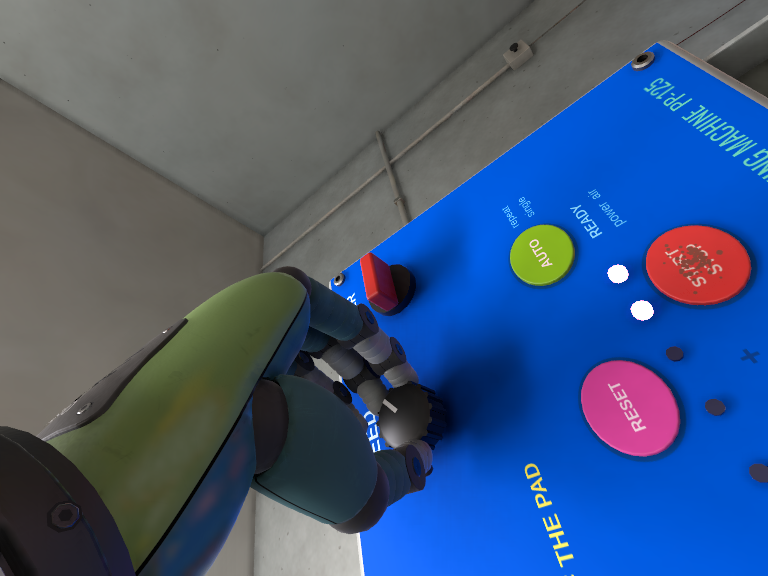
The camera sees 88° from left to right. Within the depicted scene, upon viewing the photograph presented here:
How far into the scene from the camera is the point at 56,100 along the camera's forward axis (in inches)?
69.43

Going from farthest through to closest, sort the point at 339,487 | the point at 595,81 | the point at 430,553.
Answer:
the point at 595,81 → the point at 430,553 → the point at 339,487

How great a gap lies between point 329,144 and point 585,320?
2.163 meters

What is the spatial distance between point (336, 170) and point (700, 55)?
1.640 meters

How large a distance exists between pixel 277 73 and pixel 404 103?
2.092 feet

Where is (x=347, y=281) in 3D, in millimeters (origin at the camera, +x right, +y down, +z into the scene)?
(-27, -5, 291)

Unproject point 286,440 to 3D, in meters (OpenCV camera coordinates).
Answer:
(-0.023, 0.036, 0.092)

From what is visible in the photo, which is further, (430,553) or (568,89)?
(568,89)

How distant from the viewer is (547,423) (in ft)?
0.539

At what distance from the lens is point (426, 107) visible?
1.982 meters

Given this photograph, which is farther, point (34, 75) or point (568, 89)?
point (34, 75)

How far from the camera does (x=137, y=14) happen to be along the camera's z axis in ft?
5.192

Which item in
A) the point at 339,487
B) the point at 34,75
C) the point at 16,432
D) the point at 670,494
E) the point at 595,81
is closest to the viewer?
the point at 16,432

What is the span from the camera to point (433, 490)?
18.3cm

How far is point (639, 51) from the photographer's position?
4.300 ft

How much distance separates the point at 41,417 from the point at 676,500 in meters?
1.569

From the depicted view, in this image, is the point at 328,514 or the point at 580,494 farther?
the point at 580,494

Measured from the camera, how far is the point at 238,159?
2123 mm

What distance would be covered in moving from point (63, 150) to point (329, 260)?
124.0cm

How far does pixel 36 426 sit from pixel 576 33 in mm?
2280

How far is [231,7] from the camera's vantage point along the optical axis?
161.7 cm

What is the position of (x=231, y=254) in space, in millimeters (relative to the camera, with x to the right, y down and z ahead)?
(-858, -188, 2224)

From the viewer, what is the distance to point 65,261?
1479mm
